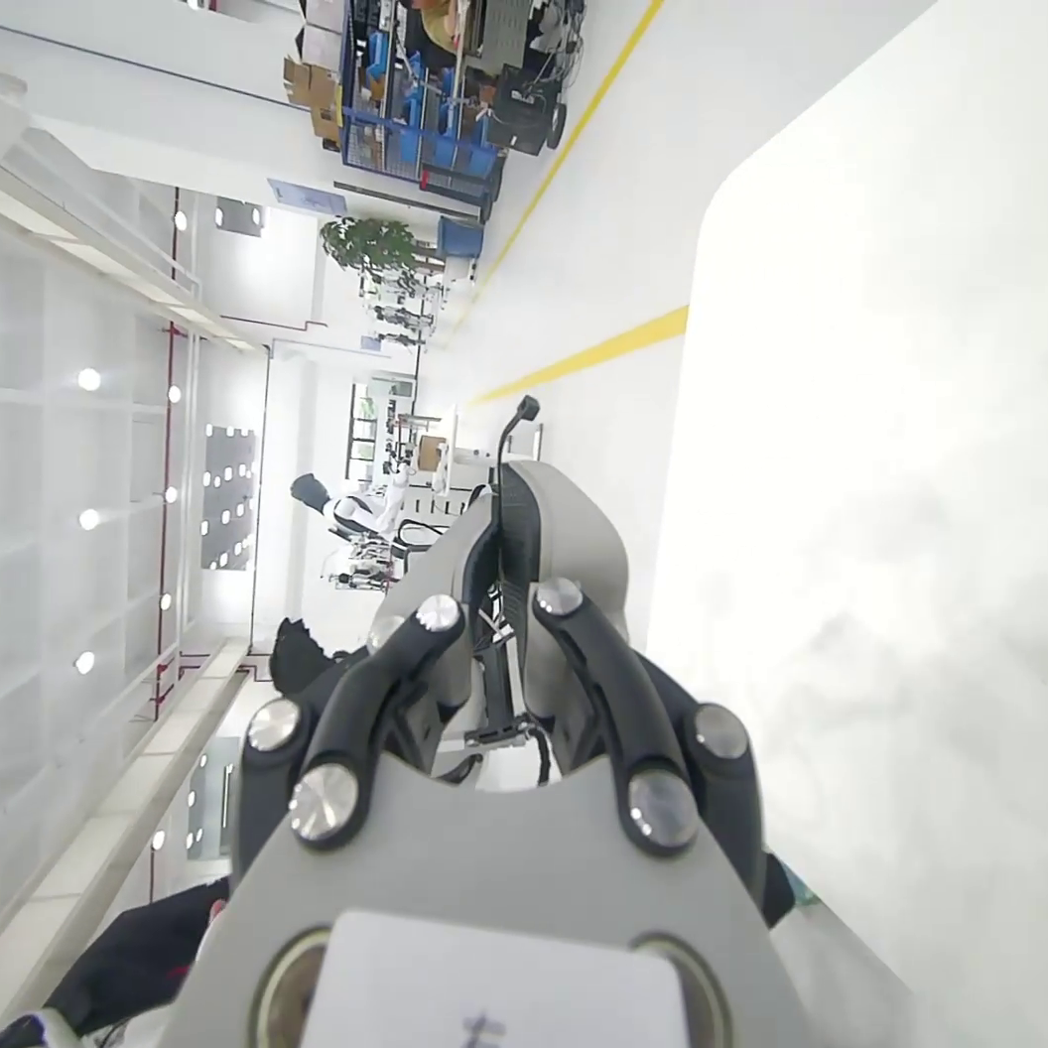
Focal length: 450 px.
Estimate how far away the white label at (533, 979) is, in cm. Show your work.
Real size ≈ 3.6 cm
Edge pixels: (320, 979), (678, 979)
Size in the image = 678 - 320 = 358 px
Depth = focal length × real size / size in the image = 450 × 3.6 / 358 = 4.5 cm
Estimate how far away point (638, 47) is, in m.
2.036
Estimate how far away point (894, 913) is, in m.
0.259
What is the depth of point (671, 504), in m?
0.492
